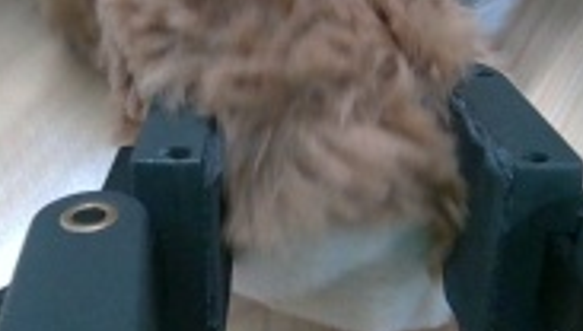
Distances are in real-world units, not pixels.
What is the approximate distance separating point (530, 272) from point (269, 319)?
0.082 metres

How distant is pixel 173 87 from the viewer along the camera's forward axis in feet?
0.296

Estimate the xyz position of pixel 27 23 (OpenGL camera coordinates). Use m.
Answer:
(-0.073, 0.039, -0.187)

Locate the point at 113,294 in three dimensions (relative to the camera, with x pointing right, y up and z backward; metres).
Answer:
(-0.016, -0.012, -0.063)

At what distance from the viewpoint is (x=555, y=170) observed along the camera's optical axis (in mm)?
77

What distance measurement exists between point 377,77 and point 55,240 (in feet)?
0.145

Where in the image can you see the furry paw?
(294, 11)

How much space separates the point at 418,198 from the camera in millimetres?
90

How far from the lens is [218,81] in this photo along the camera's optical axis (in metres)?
0.088

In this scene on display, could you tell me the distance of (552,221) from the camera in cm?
7.9

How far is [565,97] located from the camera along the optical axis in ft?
0.639

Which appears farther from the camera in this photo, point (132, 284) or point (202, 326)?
point (202, 326)

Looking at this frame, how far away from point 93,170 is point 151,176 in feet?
0.308

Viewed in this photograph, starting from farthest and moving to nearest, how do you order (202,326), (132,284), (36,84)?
(36,84)
(202,326)
(132,284)

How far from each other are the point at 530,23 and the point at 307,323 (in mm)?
117

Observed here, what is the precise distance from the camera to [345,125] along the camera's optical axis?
89 mm

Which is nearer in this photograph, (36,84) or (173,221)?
(173,221)

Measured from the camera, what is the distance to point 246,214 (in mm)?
89
